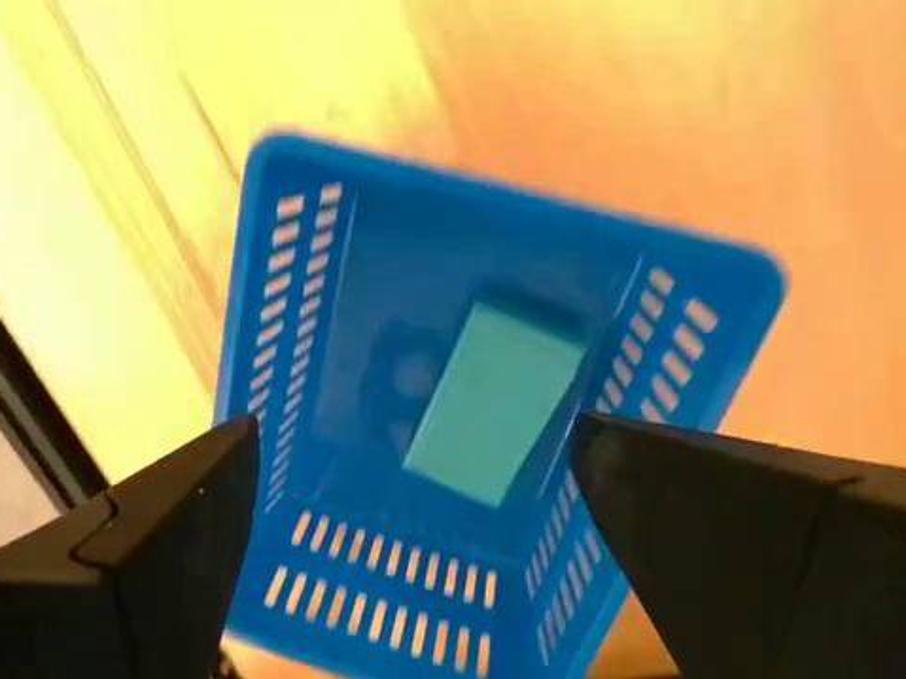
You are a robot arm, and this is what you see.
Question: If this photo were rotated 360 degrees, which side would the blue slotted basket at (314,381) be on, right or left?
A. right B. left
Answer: B

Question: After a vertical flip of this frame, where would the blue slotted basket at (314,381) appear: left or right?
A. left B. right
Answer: A

